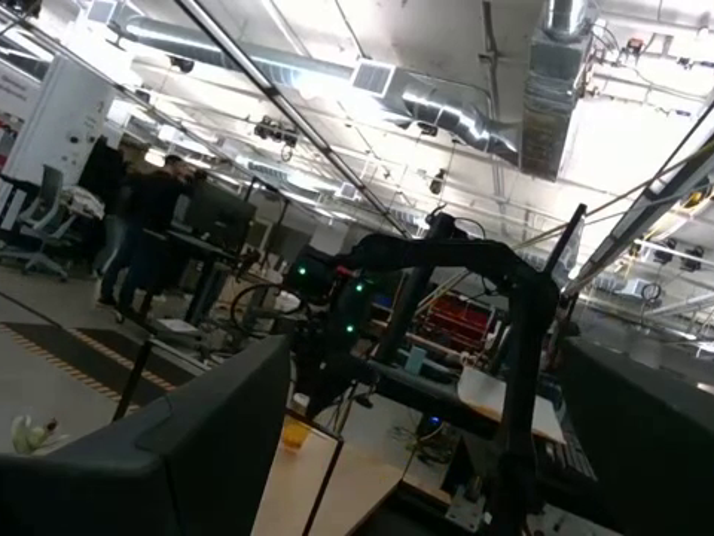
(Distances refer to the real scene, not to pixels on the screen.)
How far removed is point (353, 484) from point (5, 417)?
1689 mm

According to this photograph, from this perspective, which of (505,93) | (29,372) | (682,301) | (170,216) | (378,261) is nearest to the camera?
(378,261)

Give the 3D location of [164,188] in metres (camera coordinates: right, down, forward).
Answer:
(-1.409, -0.585, 3.616)

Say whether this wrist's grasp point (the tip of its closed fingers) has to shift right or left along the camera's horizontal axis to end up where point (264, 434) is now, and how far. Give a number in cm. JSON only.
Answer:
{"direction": "left", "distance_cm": 3.3}

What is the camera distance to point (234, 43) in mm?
3358

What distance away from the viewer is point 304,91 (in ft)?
12.005

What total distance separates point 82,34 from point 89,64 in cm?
26.1

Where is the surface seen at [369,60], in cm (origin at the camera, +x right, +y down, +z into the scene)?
(9.7, -152.1, 353.4)

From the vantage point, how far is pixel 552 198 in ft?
13.970

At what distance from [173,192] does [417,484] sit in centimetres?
307.6

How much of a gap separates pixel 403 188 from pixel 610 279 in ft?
7.236

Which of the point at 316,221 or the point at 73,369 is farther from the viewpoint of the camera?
the point at 316,221

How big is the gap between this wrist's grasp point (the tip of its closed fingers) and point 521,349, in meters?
0.591

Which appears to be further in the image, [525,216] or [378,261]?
[525,216]

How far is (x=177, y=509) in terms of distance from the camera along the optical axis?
61mm

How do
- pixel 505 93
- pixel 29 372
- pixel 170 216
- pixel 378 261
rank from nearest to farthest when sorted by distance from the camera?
pixel 378 261 → pixel 29 372 → pixel 505 93 → pixel 170 216

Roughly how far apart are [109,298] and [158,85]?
2.171 m

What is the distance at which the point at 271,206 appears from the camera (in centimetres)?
489.6

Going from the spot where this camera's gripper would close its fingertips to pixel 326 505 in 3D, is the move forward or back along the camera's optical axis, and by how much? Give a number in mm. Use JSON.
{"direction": "forward", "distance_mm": 658}

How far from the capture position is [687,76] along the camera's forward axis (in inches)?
97.40

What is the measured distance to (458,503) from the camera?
3.720 feet

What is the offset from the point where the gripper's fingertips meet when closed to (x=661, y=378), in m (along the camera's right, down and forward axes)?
(0.036, -0.001, -0.030)

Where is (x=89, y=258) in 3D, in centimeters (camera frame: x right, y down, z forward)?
(-231.5, -8.4, 429.8)

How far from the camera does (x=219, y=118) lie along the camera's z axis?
192.09 inches

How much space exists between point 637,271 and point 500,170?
5.571 feet

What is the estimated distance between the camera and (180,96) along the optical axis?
468.9 centimetres

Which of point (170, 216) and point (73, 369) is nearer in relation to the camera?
point (73, 369)
